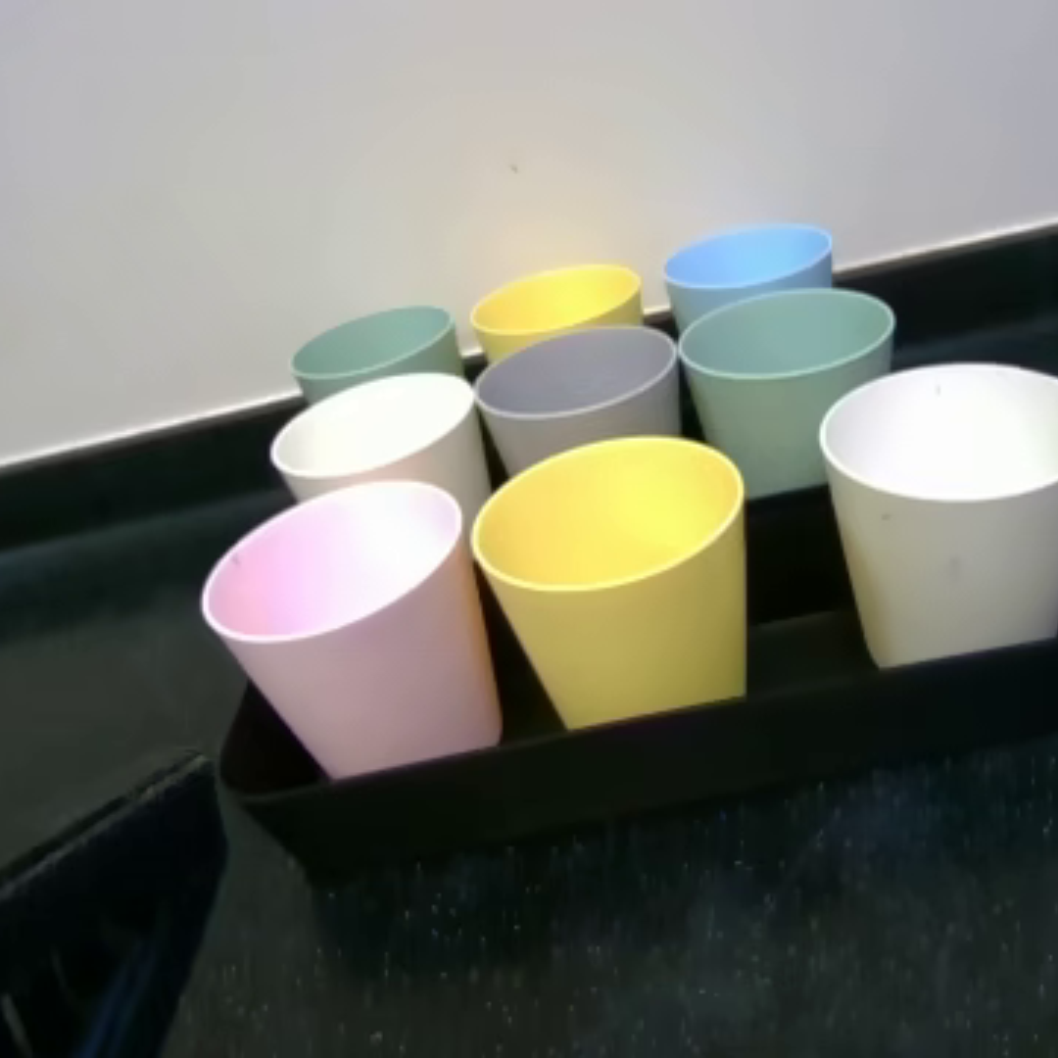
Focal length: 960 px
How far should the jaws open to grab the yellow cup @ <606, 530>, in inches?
Just about 2.6 in.

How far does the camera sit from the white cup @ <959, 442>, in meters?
About 0.295 m.

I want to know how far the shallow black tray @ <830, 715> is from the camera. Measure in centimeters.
The shallow black tray @ <830, 715> sits about 26.8 cm away.

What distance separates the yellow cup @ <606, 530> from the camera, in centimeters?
The depth is 30.5 cm.

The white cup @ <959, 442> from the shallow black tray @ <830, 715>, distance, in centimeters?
It comes to 9.6 cm.

